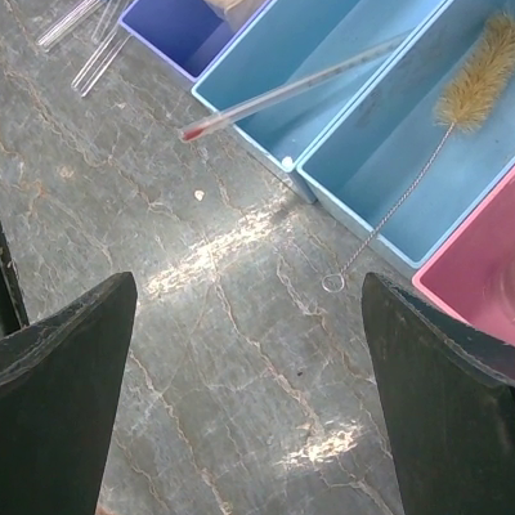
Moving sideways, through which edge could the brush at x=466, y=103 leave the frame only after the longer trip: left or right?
Left.
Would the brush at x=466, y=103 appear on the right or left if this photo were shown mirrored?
Left.
